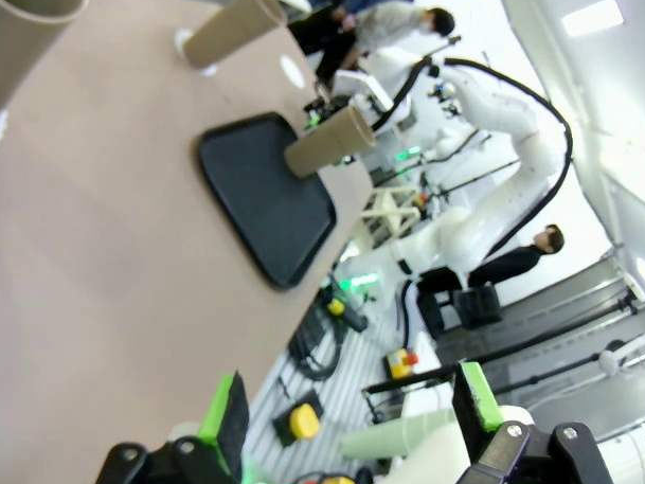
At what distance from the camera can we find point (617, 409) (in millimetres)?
2348

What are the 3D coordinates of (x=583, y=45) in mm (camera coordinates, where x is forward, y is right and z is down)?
(2736, 2477, -1873)

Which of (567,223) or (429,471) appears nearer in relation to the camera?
(429,471)

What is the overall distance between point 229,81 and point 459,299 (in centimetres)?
312.2

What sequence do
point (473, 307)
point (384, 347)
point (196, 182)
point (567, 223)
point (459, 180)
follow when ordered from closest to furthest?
point (196, 182)
point (384, 347)
point (459, 180)
point (473, 307)
point (567, 223)

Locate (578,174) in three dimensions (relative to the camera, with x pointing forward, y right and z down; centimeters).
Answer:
(378.8, 299.1, -79.6)

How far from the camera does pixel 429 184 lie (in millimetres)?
2993

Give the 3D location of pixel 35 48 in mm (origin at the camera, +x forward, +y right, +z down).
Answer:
(174, -182, -124)

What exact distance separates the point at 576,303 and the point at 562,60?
2.623 meters

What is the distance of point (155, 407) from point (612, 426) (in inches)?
137.91

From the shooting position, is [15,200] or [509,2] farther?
[509,2]

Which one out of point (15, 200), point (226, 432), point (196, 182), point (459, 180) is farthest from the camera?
point (459, 180)

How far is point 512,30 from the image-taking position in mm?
3003

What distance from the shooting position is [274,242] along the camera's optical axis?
0.595 metres

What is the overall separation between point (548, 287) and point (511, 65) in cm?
240.9

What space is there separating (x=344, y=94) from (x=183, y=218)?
19.22 inches

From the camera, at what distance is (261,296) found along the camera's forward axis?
1.705 feet

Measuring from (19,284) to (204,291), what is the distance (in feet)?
0.718

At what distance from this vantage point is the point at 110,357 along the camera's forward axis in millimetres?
295

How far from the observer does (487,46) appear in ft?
10.121

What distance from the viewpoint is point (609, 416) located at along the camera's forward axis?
7.740ft

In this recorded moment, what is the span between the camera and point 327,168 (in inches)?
36.00

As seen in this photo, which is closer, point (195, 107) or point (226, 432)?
point (226, 432)
